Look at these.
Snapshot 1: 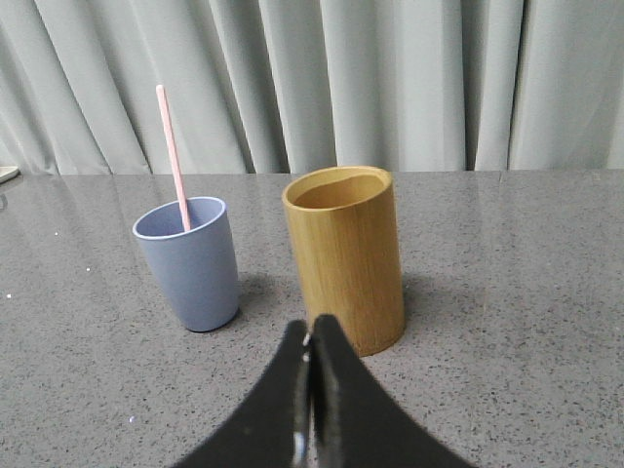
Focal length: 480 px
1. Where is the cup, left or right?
left
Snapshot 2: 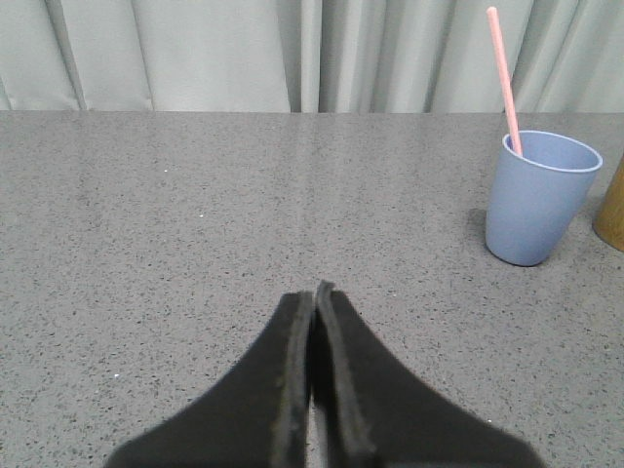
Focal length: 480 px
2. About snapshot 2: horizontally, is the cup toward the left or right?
right
